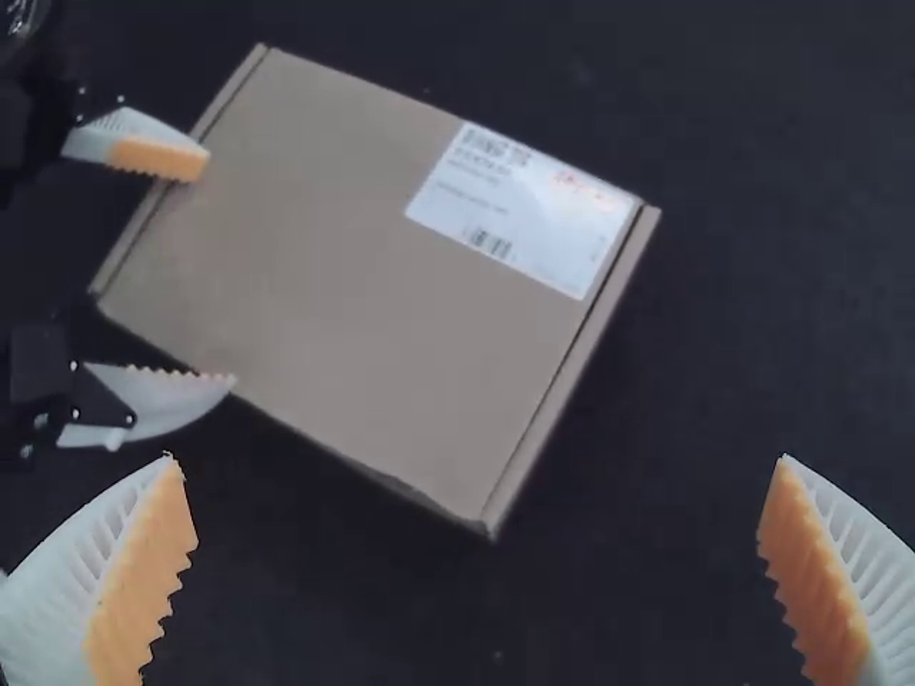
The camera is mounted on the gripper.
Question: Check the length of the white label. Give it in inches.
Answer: 2.7 inches

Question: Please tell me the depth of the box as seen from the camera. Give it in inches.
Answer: 10.5 inches

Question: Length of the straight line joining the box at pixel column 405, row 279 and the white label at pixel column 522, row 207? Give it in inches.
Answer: 1.9 inches

